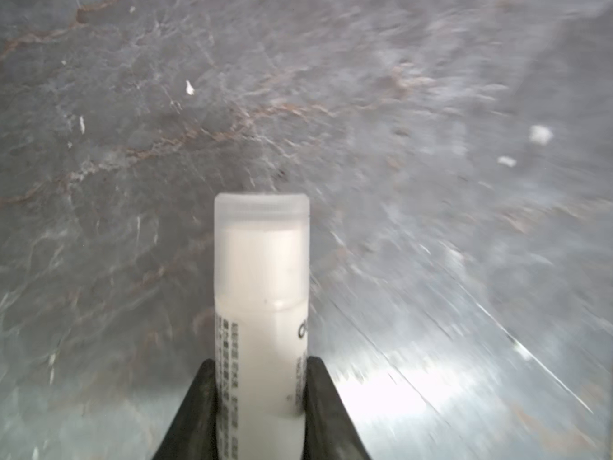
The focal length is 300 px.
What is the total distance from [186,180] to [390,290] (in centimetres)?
8.5

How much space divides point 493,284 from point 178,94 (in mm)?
135

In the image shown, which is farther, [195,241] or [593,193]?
[593,193]

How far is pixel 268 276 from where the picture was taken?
71 millimetres

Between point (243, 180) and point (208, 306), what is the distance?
0.045 metres

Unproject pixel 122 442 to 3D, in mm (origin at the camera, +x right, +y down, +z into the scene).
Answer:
(-67, 72, 107)

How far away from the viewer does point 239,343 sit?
72mm

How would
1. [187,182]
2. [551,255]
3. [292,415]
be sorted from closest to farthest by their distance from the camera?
[292,415], [187,182], [551,255]

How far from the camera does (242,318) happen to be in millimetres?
71

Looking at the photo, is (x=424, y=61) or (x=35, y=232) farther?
(x=424, y=61)

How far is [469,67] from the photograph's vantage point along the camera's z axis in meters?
0.119

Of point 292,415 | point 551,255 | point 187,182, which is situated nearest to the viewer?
point 292,415

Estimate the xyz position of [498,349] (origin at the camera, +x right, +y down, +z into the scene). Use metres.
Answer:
(0.072, 0.042, 0.132)

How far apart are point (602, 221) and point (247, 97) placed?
143 mm

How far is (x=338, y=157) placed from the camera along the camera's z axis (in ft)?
0.370

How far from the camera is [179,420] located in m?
0.070

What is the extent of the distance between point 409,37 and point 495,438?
14.7cm

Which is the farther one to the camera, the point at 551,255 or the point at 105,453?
the point at 551,255

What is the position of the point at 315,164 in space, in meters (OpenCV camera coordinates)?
(0.003, -0.023, 0.111)

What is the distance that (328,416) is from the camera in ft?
0.251

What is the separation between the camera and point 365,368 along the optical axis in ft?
0.400

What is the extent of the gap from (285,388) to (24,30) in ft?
0.446

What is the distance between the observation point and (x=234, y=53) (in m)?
0.102
